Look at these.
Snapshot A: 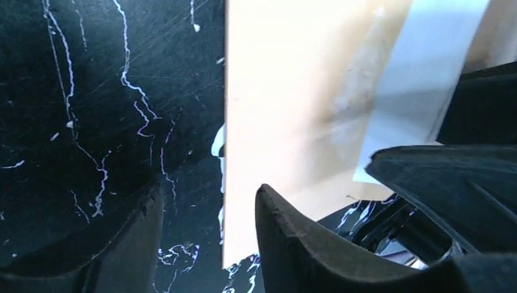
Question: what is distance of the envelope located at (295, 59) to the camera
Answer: 15.8 centimeters

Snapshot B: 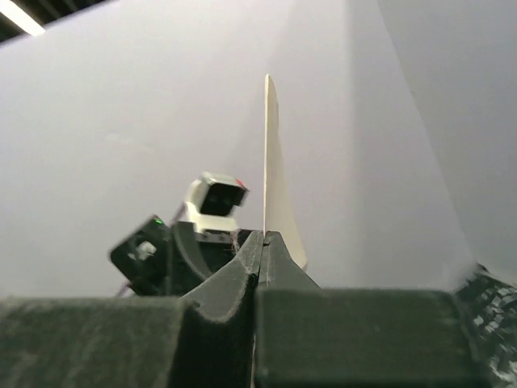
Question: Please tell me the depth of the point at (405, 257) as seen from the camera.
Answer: 88.8 centimeters

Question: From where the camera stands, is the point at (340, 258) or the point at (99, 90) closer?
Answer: the point at (99, 90)

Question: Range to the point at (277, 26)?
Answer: 76.7 centimeters

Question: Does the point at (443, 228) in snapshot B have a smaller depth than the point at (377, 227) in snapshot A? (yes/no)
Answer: no

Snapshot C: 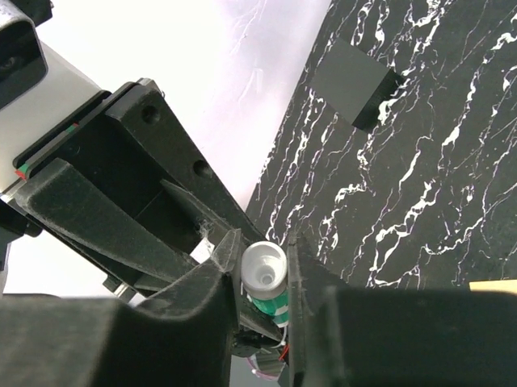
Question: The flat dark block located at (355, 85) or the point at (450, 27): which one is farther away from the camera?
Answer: the flat dark block located at (355, 85)

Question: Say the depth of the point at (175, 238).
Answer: 19.9 centimeters

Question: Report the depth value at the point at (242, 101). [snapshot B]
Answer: 76.8 centimeters

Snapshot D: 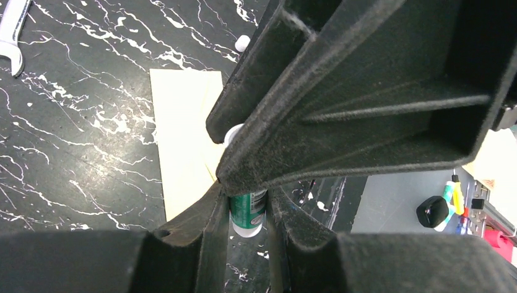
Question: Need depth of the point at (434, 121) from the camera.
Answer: 8.8 centimeters

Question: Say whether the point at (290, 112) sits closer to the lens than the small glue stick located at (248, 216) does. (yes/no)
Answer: yes

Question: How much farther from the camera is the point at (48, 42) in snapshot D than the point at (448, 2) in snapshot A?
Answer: 14.2 centimeters

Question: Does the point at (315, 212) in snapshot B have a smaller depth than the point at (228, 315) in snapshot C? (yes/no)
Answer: no

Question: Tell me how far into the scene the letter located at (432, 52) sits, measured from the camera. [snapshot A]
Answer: 19.8 centimeters

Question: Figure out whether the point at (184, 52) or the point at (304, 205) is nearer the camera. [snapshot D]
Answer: the point at (184, 52)

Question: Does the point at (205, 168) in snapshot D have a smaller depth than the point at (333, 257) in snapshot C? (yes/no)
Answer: yes

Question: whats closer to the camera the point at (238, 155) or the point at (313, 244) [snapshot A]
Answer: the point at (313, 244)

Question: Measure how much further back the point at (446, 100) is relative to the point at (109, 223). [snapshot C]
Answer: 29.9 centimeters

